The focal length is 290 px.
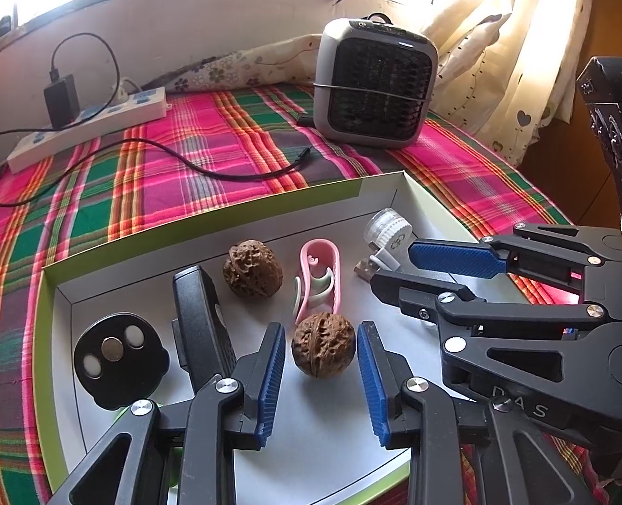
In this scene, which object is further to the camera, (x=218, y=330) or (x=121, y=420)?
(x=218, y=330)

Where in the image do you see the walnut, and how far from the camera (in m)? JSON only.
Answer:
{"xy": [324, 344], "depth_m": 0.114}

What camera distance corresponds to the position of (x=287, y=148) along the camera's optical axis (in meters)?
0.266

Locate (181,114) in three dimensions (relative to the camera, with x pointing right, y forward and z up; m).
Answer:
(-0.169, 0.315, 0.178)

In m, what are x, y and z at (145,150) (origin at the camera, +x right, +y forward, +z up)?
(-0.170, 0.247, 0.104)

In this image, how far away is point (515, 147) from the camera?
679mm

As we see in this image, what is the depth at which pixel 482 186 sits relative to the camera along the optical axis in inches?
10.88

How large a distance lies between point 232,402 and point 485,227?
0.241 meters

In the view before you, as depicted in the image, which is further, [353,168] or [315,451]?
[353,168]

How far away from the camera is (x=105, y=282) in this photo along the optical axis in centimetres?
13.3

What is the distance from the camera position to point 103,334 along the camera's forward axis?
3.85 inches

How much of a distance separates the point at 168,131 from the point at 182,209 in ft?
0.501

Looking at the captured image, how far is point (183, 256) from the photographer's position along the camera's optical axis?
152mm

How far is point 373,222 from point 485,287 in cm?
8.2

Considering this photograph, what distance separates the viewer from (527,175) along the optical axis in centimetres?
76.3

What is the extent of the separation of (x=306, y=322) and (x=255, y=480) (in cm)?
7.5

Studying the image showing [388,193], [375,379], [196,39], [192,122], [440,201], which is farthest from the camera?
[196,39]

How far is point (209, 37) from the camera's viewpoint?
349 mm
